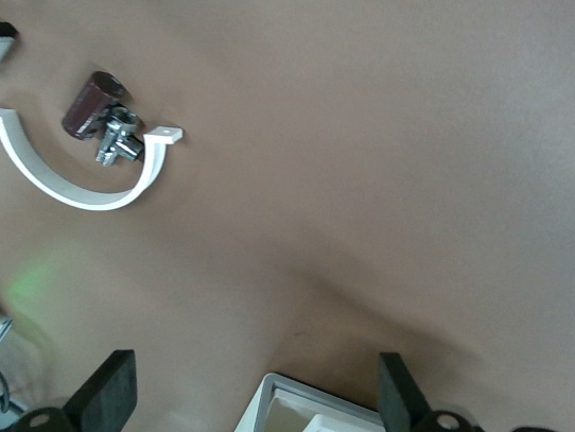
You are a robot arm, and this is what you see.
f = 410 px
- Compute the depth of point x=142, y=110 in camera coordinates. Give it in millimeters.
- Around 376 millimeters.
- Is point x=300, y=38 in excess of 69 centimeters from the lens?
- no
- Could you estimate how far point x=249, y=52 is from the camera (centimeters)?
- I'd say 33.4 centimeters.
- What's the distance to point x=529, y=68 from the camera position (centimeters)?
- Depth: 30.7 centimeters.
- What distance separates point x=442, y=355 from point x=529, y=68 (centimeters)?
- Just about 31.1 centimeters.
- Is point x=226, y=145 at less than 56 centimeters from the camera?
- yes
